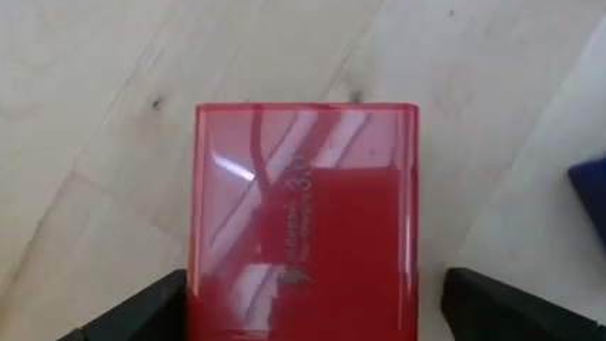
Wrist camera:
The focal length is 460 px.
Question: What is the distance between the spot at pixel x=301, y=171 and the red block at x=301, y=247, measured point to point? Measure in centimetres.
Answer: I get 1.4cm.

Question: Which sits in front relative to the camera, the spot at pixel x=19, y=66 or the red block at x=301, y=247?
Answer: The red block at x=301, y=247 is closer.

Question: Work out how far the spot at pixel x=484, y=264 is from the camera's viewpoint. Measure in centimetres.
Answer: Its depth is about 10.5cm.

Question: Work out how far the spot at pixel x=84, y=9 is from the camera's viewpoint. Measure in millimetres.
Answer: Looks like 117mm.

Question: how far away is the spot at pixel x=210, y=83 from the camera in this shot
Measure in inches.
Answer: It's 4.4in away.

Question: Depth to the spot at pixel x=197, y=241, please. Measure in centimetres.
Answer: Looks like 8.7cm.

